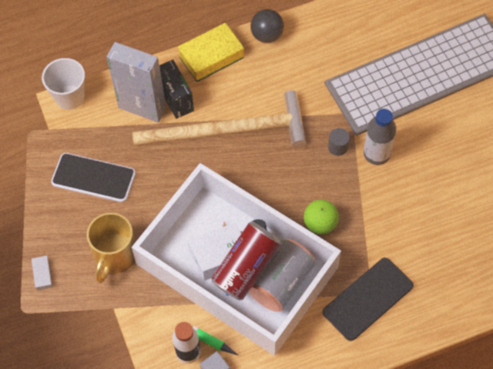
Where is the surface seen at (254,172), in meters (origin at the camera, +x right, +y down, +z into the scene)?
(0.015, -0.022, 2.067)

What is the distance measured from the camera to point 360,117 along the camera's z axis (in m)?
2.10

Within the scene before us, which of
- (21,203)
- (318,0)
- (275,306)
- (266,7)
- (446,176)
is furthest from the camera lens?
(266,7)

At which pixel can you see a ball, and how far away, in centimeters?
[266,26], 214.1 centimeters

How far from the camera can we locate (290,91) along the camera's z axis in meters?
2.11

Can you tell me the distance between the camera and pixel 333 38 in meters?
2.20

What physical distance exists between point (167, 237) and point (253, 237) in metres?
0.22

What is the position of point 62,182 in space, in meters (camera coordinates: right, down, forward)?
(-0.339, -0.004, 2.054)

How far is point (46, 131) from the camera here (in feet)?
6.93

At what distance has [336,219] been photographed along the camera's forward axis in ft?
6.48

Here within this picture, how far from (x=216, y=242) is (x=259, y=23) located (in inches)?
18.54

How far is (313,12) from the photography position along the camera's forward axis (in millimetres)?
2227

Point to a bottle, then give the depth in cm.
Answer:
(380, 137), 198.1 cm

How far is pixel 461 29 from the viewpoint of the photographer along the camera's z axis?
2186mm

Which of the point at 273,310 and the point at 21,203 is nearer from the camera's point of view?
the point at 273,310

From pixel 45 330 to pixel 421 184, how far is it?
3.692 ft

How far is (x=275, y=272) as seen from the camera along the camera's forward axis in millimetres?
1894

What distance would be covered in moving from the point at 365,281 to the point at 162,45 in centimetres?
135.3

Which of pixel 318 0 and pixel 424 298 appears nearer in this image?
pixel 424 298
